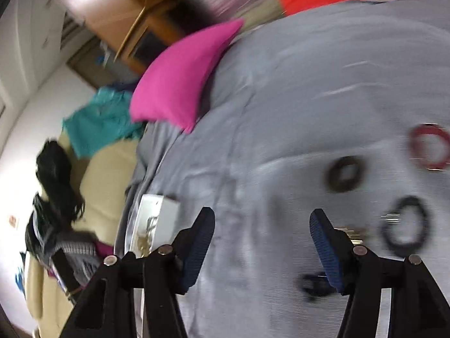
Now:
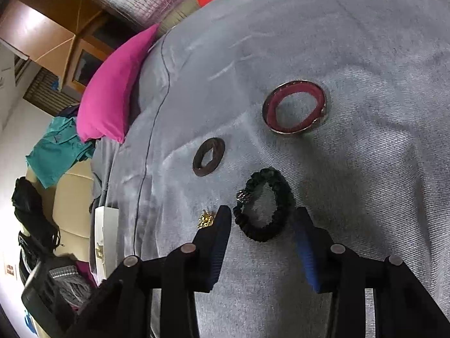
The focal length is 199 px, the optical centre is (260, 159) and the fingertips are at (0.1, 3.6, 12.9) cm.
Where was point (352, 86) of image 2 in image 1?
out of view
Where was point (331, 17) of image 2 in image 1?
[445, 69]
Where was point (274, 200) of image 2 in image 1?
[416, 223]
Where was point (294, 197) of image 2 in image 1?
[437, 223]
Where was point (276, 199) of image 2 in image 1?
[421, 222]
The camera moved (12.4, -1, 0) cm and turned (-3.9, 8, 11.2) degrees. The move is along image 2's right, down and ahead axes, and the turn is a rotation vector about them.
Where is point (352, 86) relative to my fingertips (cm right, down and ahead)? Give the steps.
Same point in image 1: out of view, so can't triangulate
Depth by eye ≈ 15.1 cm
Right of the camera ≈ 7.9 cm
Down from the camera ≈ -6.3 cm
Offset = (right, down, depth) - fingertips = (7.9, -6.3, 15.1) - (0.1, 3.6, 12.9) = (7.8, -9.9, 2.2) cm
Would the fingertips close on that exact spot? no
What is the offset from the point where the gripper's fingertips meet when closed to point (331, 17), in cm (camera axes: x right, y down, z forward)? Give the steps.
Same point in image 1: (445, 69)
Lens distortion: too large to triangulate
Depth by eye ≈ 19.5 cm
Right of the camera ≈ 9.2 cm
Down from the camera ≈ -18.2 cm
Offset = (right, down, depth) - fingertips = (9.2, -18.2, 19.5) - (0.1, 3.6, 12.9) = (9.1, -21.8, 6.6) cm
Would the fingertips close on that exact spot? no
